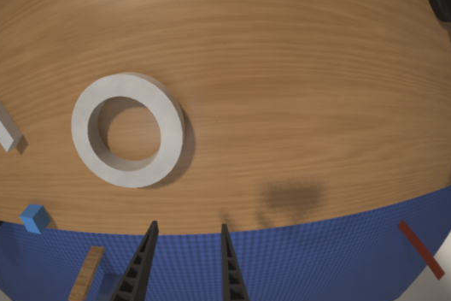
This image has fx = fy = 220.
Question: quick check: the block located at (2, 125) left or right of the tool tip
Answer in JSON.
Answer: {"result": "left"}

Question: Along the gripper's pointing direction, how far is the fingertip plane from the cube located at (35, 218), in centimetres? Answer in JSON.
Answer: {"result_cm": 7.5}

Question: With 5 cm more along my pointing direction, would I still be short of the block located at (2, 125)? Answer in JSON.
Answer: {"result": true}

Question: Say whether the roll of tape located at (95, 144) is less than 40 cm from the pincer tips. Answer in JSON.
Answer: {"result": true}

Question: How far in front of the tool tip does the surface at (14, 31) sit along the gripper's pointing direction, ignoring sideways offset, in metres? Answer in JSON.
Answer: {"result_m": 0.109}

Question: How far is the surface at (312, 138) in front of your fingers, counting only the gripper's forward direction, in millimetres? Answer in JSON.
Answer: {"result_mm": 116}

